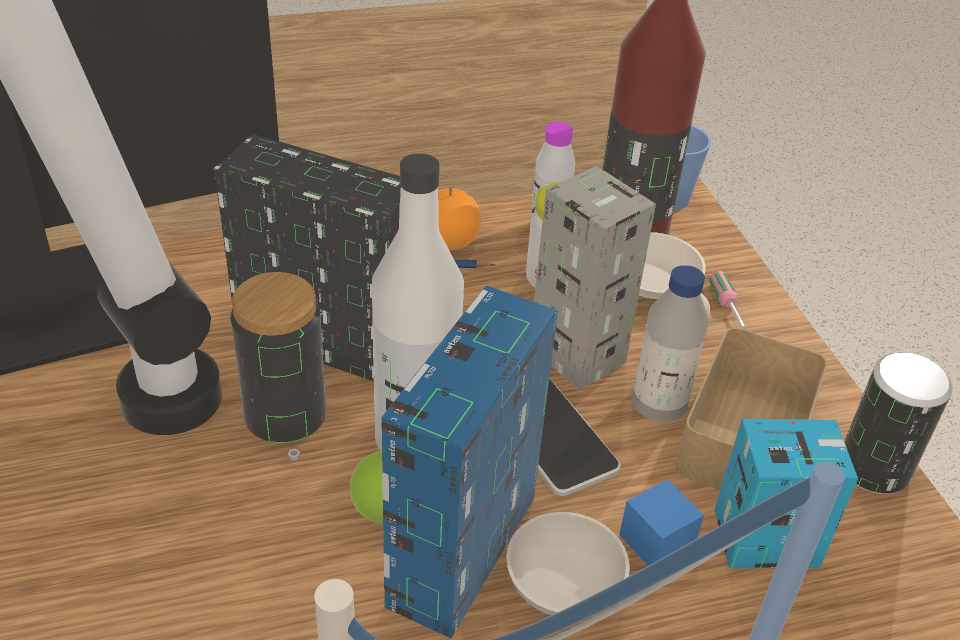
Query: how far between the surface at (x=426, y=548) and the bottle at (x=412, y=288)
Answer in a sentence.
Result: The direct distance between the surface at (x=426, y=548) and the bottle at (x=412, y=288) works out to 203 mm.
Query: For this image, determine the depth of the bottle at (x=412, y=288). Answer in a sentence.
Result: Looking through the camera, the bottle at (x=412, y=288) is about 862 mm away.
Query: How far from the camera would you say the surface at (x=696, y=342) is? Answer in a sentence.
Result: From the look of it, the surface at (x=696, y=342) is 985 mm from the camera.
Query: Give me the depth of the box at (x=592, y=270). Answer in a sentence.
Result: The camera sees the box at (x=592, y=270) at a depth of 980 mm.
